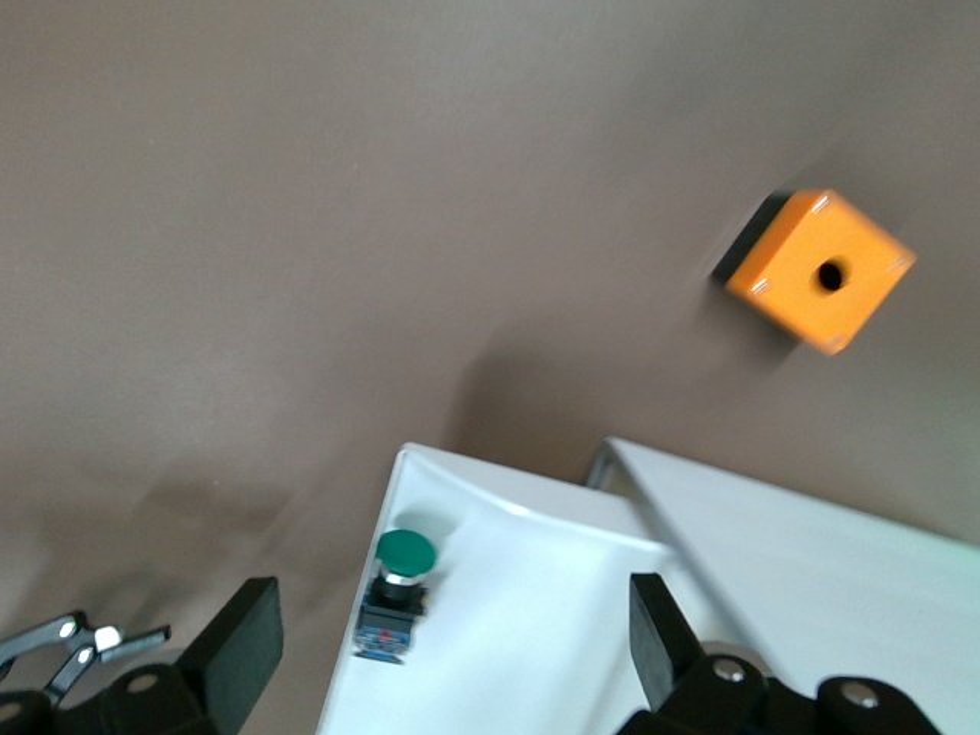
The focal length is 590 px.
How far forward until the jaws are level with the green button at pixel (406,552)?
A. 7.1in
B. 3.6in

A

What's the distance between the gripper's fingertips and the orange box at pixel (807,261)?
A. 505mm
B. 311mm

B

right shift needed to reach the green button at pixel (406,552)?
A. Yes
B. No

B

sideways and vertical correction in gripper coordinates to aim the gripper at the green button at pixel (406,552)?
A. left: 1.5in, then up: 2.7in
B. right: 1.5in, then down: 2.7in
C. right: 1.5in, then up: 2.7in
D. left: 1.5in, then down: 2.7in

D

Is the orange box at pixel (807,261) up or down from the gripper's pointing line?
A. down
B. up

B

